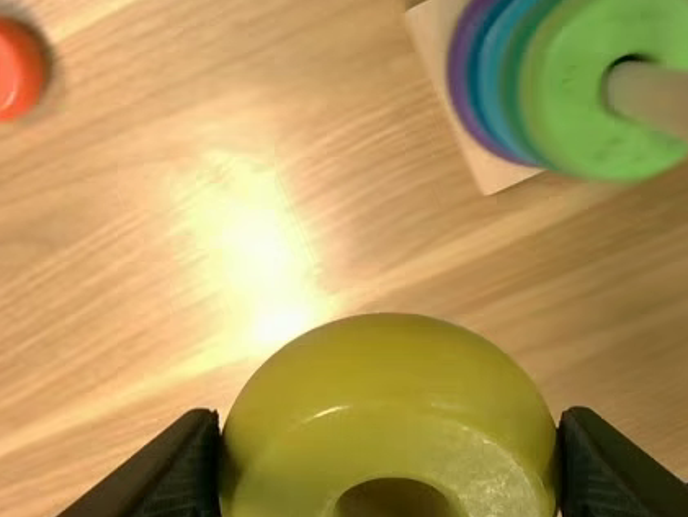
Input: Tell me if the point at column 425, row 265 is farther away than the point at column 314, row 486.
Output: yes
Input: Distance from camera to the point at column 536, row 377 minus distance to the point at column 335, row 23: what is it (mm)?
Output: 58 millimeters
Input: Depth reading at the point at column 522, row 234 (mm)?
Output: 297 millimeters
Input: How much distance separates the camera from the point at column 453, row 463 (mm)?
Output: 84 millimeters
Input: How far does the point at column 386, row 46 sit from the point at column 453, row 463 (mm)?
Output: 219 millimeters
Input: Depth estimate for the point at column 386, row 46, please. Answer in mm.
Output: 269 millimeters
Input: Compute the norm of the vector from the point at column 522, row 234 to the point at column 425, row 265. Answer in mm.
Output: 48 millimeters
